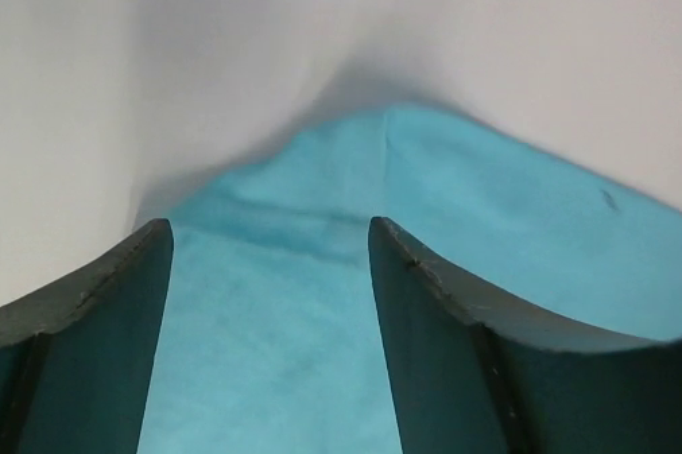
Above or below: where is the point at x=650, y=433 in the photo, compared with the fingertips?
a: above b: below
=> b
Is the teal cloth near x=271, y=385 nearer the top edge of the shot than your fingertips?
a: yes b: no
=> b
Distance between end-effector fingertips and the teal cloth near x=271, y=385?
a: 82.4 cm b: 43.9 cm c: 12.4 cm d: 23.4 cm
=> c
